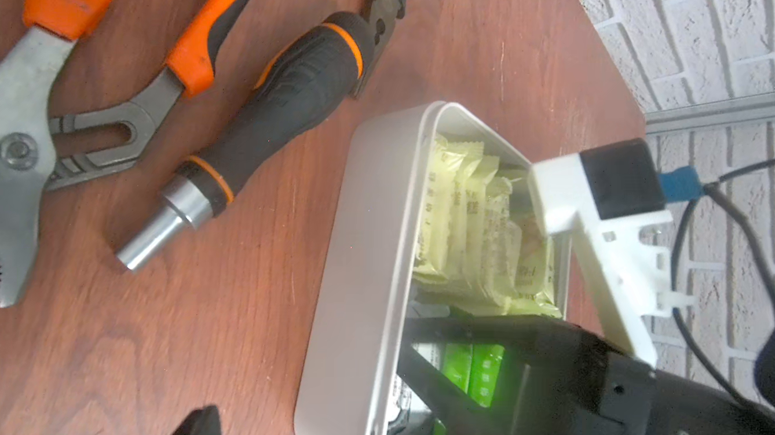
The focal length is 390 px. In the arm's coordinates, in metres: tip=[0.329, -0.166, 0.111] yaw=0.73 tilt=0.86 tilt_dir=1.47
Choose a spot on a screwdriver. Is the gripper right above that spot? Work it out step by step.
Screwdriver: at (271, 124)
Where the gripper would land: (192, 331)
Gap right in the picture ≈ 0.022 m
Gap up in the picture ≈ 0.083 m
Picture right, in the arm's axes = (cos(yaw), sin(yaw)) = (cos(0.73), sin(0.73)) = (0.745, 0.667)
Picture up, in the arm's axes = (-sin(yaw), cos(yaw)) = (-0.667, 0.745)
Move = gap right · picture right + gap up · picture up = 0.022 · (0.745, 0.667) + 0.083 · (-0.667, 0.745) = (-0.039, 0.077) m
Goal = tip + move = (0.329, -0.166) + (-0.039, 0.077) = (0.290, -0.089) m
Length of the move = √((-0.039)² + 0.077²) = 0.086 m
Lined up (within 0.02 m)? 0.086 ≥ 0.02, so no
